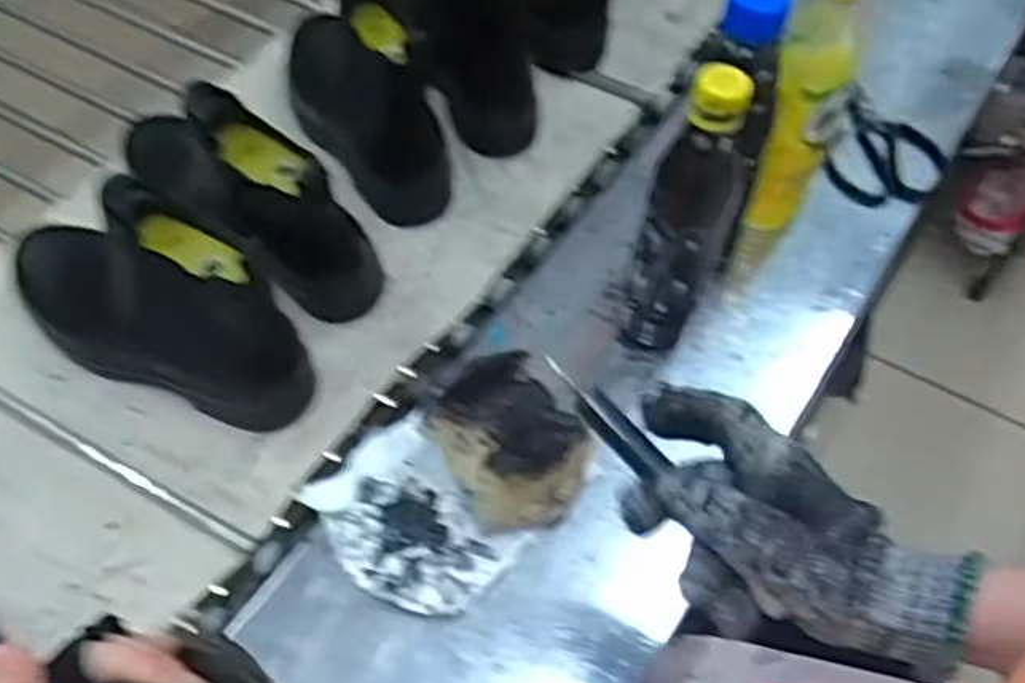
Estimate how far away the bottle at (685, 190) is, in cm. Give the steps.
Edge pixels: (733, 66), (651, 355)
Physical span ≈ 20.3 cm
Span in the image = √((733 − 651)² + (355 − 66)²) = 300 px
Focal length ≈ 910 px
Depth = focal length × physical span / span in the image = 910 × 20.3 / 300 = 61.6 cm
